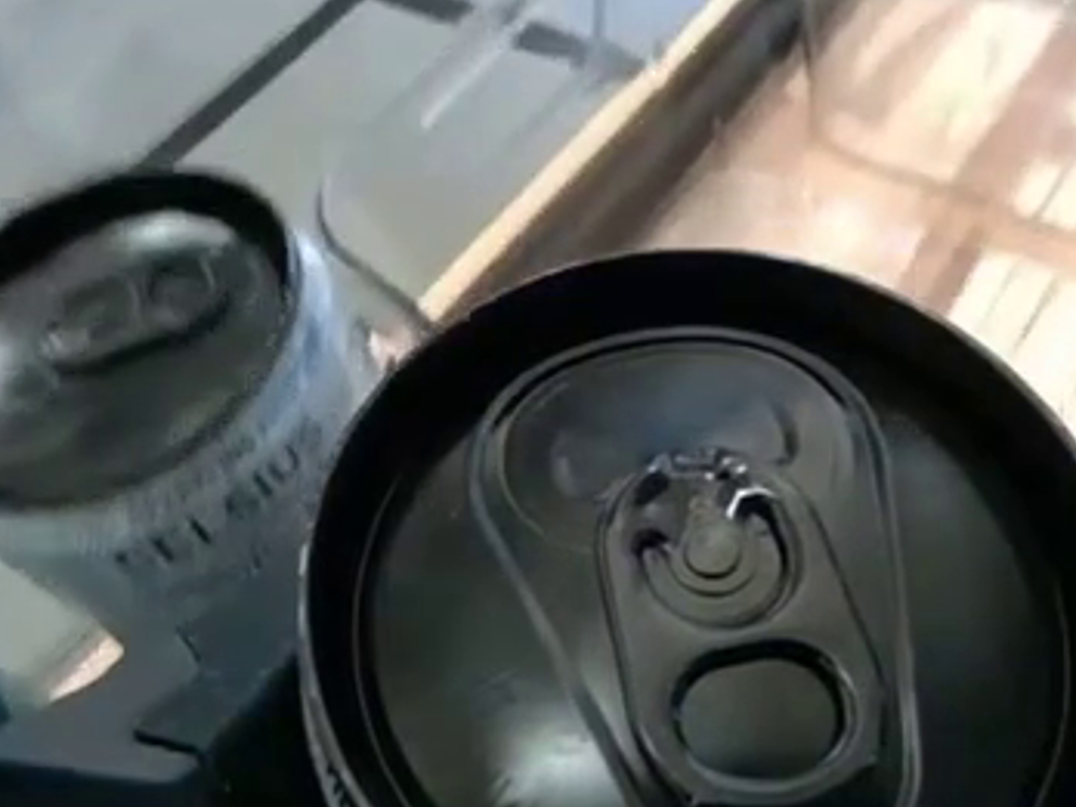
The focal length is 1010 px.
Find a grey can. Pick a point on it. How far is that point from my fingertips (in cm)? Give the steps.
Where the fingertips would meet: at (671, 567), depth ~ 11.0 cm
Grey can: at (131, 372), depth ~ 11.5 cm
Forward = object depth - fingertip depth = 11.5 - 11.0 = 0.5 cm
Right of the fingertips ~ -6.2 cm
Down from the fingertips ~ -2.1 cm
Distance = sqrt(forward**2 + right**2 + down**2) = sqrt(0.5**2 + (-6.2)**2 + (-2.1)**2) = 6.6 cm
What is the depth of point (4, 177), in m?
1.755
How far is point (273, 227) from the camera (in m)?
0.127
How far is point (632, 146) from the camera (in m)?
0.339
